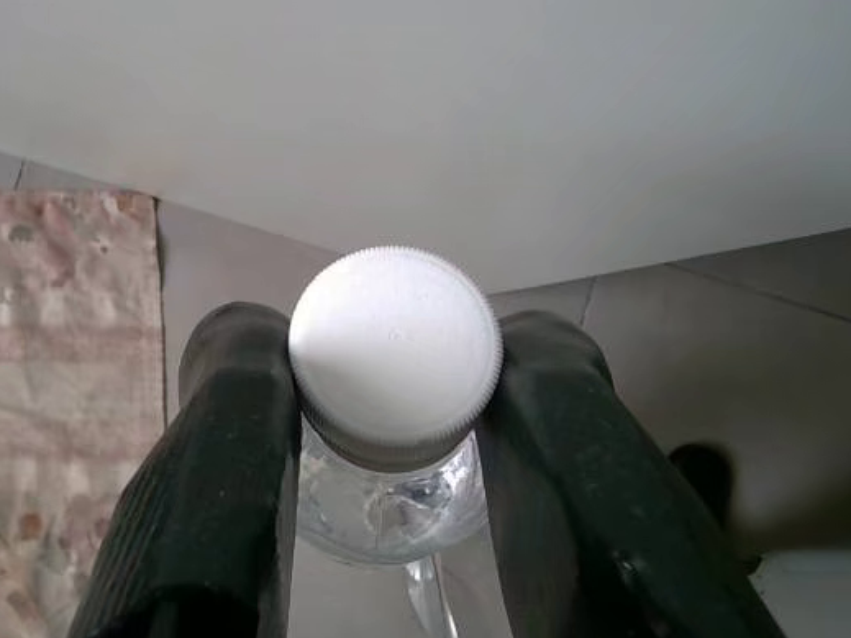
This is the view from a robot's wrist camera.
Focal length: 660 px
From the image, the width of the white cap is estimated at 26 mm.
